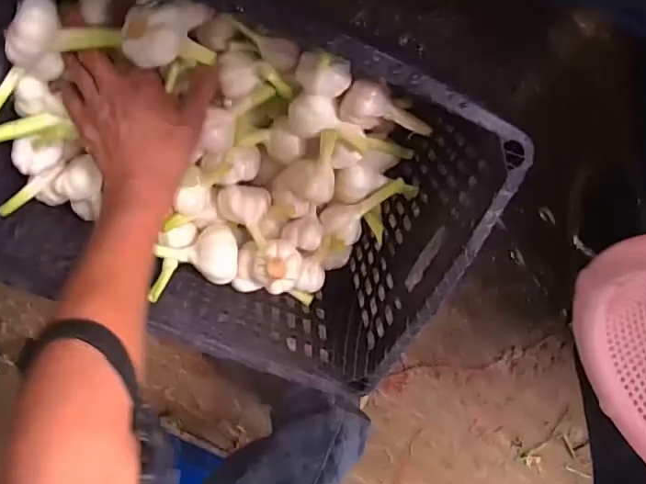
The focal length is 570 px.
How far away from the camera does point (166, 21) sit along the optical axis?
37.4cm

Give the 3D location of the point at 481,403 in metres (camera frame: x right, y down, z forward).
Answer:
(0.261, 0.257, 0.869)

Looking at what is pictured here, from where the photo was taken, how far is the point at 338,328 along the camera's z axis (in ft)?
1.868

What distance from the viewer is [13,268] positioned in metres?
0.455

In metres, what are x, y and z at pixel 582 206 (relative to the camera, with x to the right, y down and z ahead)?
(0.341, -0.054, 0.690)

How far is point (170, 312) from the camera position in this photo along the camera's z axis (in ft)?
1.621

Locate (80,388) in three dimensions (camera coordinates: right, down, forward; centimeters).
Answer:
(-12.2, 7.2, 26.0)

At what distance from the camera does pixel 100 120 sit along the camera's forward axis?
410 mm

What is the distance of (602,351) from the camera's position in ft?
0.995

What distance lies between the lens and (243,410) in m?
0.830

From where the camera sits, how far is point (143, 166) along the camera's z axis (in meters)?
0.391

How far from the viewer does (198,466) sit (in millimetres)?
772
